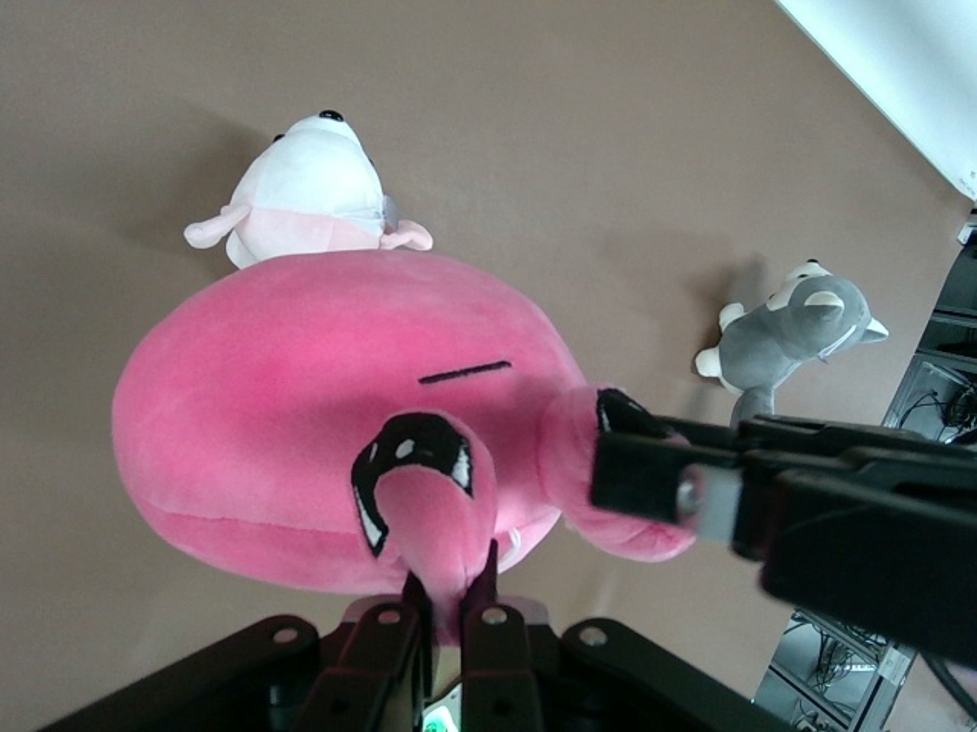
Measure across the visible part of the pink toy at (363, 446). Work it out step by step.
Real size ~ 15.2 cm
Edges: (149, 522), (578, 370)
Size in pixels = sqrt((578 - 149)**2 + (522 - 370)**2) = 455 px
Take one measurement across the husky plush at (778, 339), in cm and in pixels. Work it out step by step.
Real size ~ 19.8 cm
Edges: (719, 379), (857, 287)
Size in pixels = sqrt((857 - 719)**2 + (379 - 287)**2) = 166 px
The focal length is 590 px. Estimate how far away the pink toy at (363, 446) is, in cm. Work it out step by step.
Depth = focal length * real size / size in pixels = 590 * 15.2 / 455 = 19.7 cm
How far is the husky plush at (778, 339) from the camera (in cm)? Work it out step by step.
Depth = focal length * real size / size in pixels = 590 * 19.8 / 166 = 70.4 cm
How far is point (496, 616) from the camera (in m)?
0.12
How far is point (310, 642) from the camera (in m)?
0.11
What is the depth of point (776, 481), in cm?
14.7
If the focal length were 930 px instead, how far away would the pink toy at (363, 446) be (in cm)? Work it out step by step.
Depth = focal length * real size / size in pixels = 930 * 15.2 / 455 = 31.1 cm
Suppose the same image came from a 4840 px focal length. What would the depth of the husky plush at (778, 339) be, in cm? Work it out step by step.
Depth = focal length * real size / size in pixels = 4840 * 19.8 / 166 = 577.3 cm
